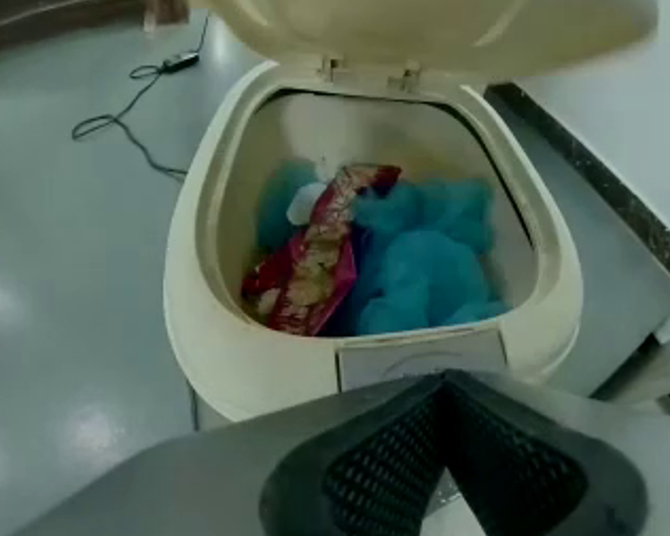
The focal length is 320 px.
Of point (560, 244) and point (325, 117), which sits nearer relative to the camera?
point (560, 244)

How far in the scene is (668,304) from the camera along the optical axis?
561mm

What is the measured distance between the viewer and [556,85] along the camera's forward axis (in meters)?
0.809

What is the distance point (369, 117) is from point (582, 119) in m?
0.971

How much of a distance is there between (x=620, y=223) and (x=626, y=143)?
10.29 inches

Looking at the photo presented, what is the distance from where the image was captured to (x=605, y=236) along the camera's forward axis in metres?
0.693

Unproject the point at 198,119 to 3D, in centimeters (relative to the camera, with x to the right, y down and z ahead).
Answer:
(-41.7, -40.7, 89.3)

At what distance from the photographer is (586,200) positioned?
77.1 centimetres

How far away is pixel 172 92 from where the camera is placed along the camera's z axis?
3.183 feet

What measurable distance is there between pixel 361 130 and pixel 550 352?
0.808 feet

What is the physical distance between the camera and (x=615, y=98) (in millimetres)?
619

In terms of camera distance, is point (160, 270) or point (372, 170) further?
point (160, 270)

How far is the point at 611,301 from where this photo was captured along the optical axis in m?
0.593

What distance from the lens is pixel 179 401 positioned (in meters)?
0.509

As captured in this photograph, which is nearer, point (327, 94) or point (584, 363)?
point (327, 94)

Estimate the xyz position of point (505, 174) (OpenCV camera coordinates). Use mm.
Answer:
(140, -77, 233)

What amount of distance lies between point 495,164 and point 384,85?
11.9 centimetres
